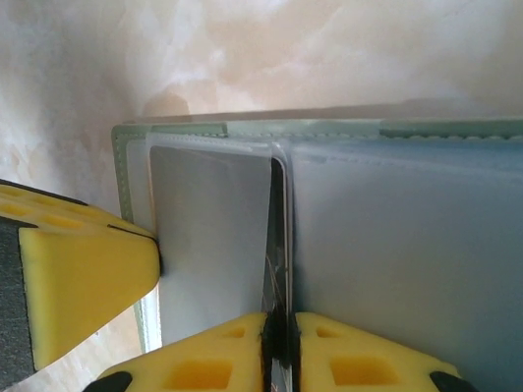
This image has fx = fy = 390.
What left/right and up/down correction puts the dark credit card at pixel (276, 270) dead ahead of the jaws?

Left 0.001m, up 0.012m.

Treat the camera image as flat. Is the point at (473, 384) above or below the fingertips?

Below.

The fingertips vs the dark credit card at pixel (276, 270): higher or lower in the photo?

Lower.

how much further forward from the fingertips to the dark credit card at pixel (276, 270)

0.008m.

